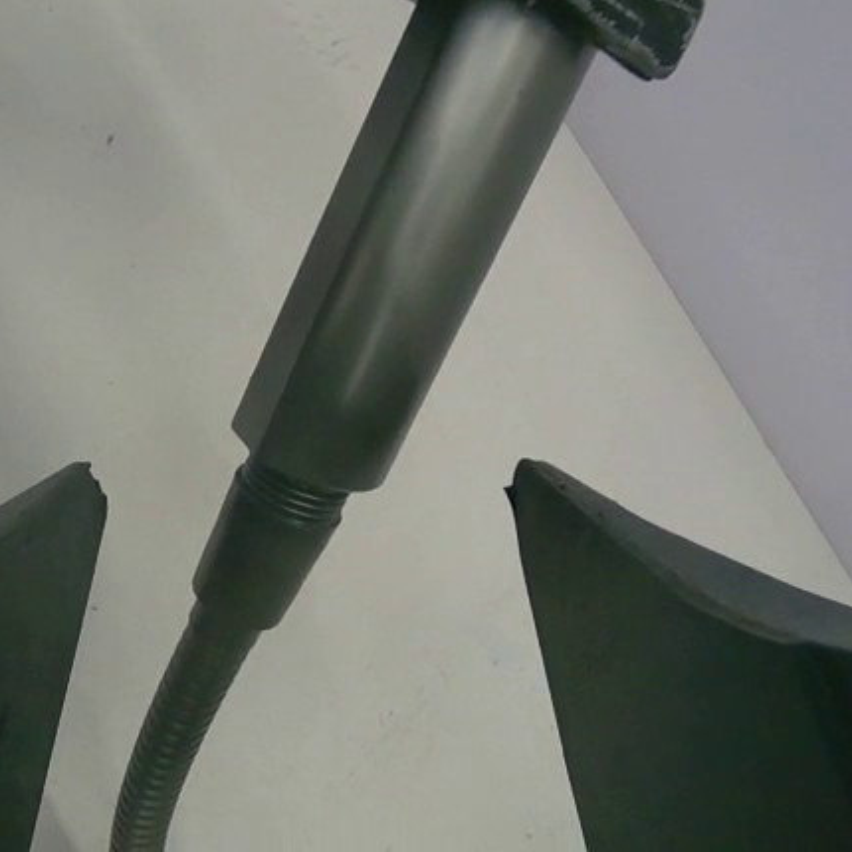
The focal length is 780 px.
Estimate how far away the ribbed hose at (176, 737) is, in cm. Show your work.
Real span ≈ 1.3 cm
Edge pixels: (142, 722), (198, 747)
Apparent span = √((198 − 142)² + (747 − 722)²) = 61 px
Depth = focal length × real span ÷ apparent span = 780 × 1.3 ÷ 61 = 16.6 cm
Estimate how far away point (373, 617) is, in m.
0.352
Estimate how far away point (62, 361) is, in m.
0.310
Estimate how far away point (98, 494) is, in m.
0.150
